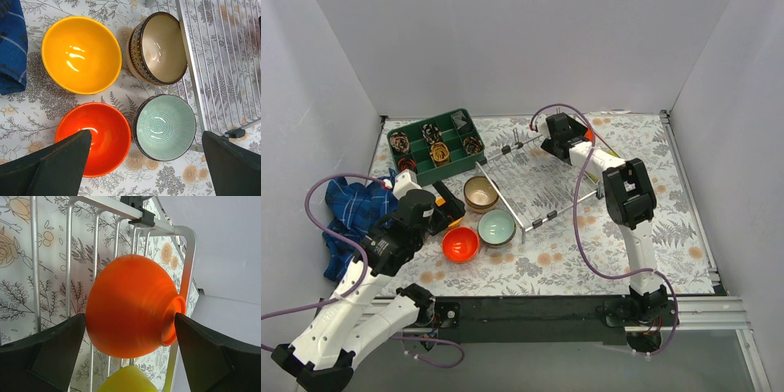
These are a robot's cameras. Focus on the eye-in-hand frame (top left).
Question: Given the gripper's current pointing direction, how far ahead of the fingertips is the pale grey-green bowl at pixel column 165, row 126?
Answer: That'd be 12.2 cm.

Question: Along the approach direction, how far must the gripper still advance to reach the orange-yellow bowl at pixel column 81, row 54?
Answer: 17.9 cm.

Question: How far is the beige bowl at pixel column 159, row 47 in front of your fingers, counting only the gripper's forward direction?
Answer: The beige bowl at pixel column 159, row 47: 23.0 cm.

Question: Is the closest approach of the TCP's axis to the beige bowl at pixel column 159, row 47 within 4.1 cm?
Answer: nope

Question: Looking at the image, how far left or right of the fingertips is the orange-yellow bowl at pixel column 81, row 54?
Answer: Should be 10.5 cm left.

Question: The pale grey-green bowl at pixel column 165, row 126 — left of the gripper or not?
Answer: nope

